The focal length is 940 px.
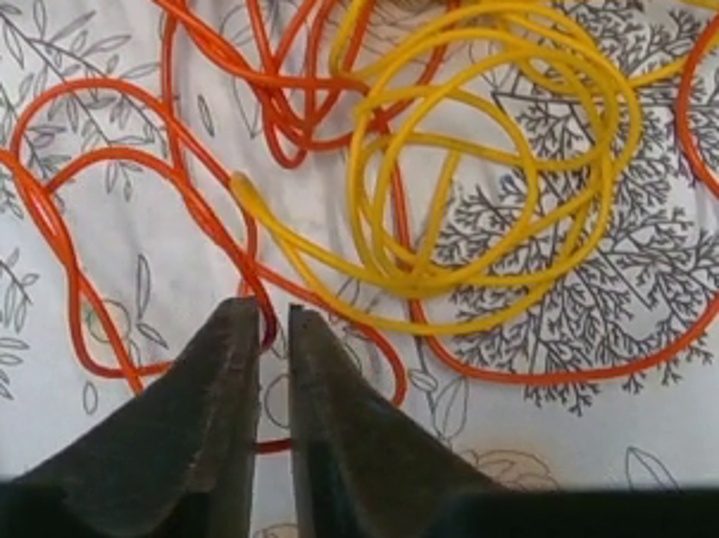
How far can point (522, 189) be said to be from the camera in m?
0.18

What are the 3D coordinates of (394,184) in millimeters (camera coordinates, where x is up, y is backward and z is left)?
(16, -174, -6)

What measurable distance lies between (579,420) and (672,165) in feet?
0.17

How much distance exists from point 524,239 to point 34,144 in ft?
0.31

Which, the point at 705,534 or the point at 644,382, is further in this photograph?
the point at 644,382

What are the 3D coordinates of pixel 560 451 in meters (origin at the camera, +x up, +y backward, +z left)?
(-0.034, -0.180, -0.037)

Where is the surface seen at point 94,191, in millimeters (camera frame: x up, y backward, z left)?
(14, -170, 49)

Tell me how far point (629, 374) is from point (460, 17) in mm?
74

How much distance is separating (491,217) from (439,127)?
0.77 inches

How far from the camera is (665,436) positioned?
0.596ft

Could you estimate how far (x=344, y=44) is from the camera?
16.7cm

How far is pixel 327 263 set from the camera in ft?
0.56

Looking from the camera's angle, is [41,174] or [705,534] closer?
[705,534]

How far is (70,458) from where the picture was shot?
0.278 feet

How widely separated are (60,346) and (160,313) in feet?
0.07

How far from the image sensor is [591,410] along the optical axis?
180 mm

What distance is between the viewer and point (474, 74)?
171 millimetres

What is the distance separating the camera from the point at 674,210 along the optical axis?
0.18 meters

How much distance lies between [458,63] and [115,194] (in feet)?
0.22

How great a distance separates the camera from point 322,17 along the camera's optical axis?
6.67 inches
